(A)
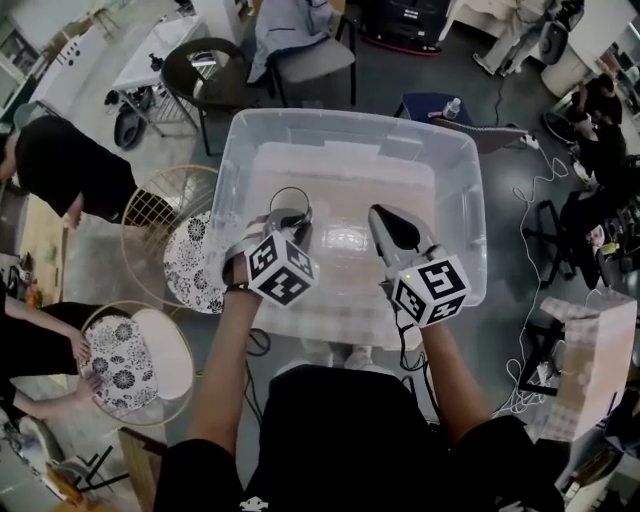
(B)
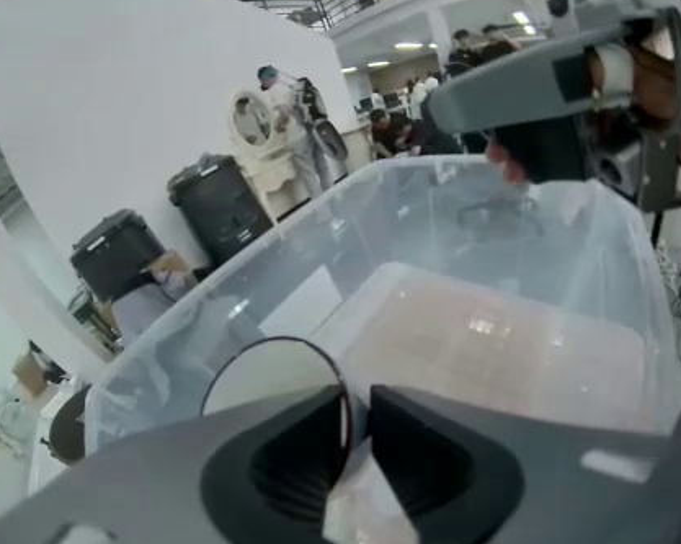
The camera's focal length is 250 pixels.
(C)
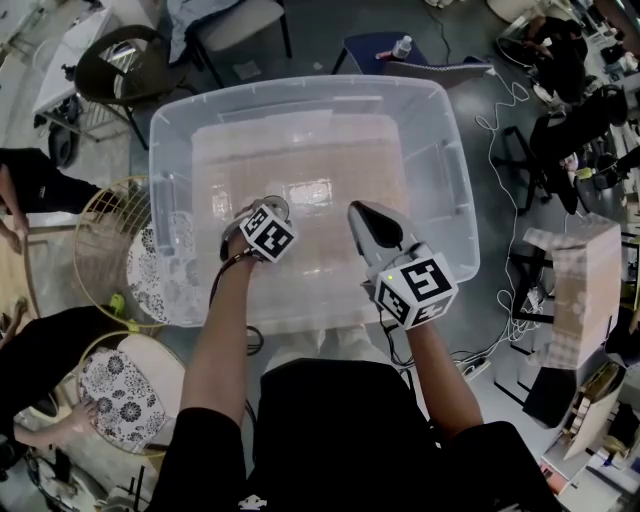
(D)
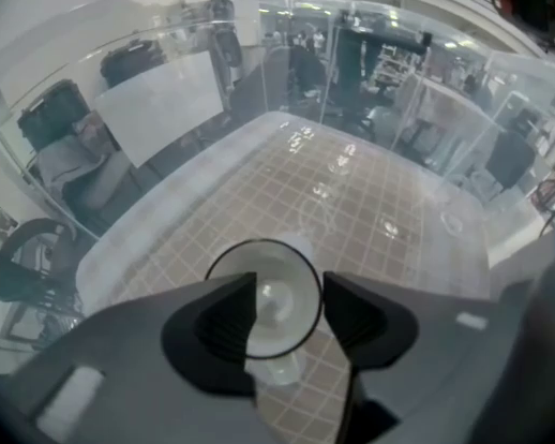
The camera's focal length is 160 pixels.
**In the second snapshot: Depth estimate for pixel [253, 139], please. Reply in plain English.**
As far as I can tell, pixel [253, 139] is 2.45 m from the camera.

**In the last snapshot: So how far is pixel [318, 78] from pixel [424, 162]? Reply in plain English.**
The actual distance between pixel [318, 78] and pixel [424, 162] is close to 0.31 m.

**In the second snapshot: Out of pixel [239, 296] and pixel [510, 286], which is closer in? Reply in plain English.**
Of pixel [510, 286] and pixel [239, 296], the one nearer the lens is pixel [239, 296].

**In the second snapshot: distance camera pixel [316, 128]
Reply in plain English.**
Looking through the camera, pixel [316, 128] is about 2.41 m away.

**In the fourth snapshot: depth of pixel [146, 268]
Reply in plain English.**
Along the camera's viewing axis, pixel [146, 268] is 0.20 m out.

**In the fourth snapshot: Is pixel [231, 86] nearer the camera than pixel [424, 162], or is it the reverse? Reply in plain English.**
For pixel [231, 86] versus pixel [424, 162], closer to the camera is pixel [231, 86].

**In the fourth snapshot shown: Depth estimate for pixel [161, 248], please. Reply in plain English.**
Pixel [161, 248] lies at roughly 0.22 m from the camera.

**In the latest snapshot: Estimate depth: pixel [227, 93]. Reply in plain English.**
Pixel [227, 93] has a depth from the camera of 0.21 m.

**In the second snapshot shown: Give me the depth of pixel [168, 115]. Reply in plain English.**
The z-distance from the camera to pixel [168, 115] is 1.77 m.

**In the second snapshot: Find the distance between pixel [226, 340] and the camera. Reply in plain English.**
Pixel [226, 340] lies at roughly 0.33 m from the camera.

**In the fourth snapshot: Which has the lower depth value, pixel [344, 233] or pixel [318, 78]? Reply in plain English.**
Of pixel [318, 78] and pixel [344, 233], the one nearer the lens is pixel [344, 233].

